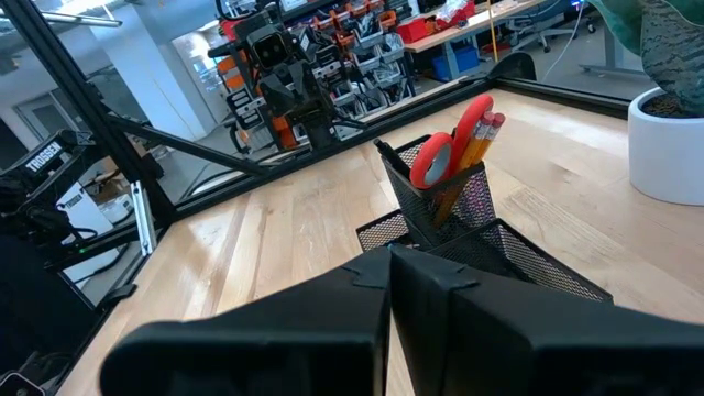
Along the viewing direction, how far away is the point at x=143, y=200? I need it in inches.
26.4
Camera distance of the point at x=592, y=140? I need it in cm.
42.4
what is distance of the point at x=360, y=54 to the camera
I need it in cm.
211.0
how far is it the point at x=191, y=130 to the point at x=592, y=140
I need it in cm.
457.4
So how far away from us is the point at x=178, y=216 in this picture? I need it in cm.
72.7
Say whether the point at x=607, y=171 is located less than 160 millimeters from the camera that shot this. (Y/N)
N
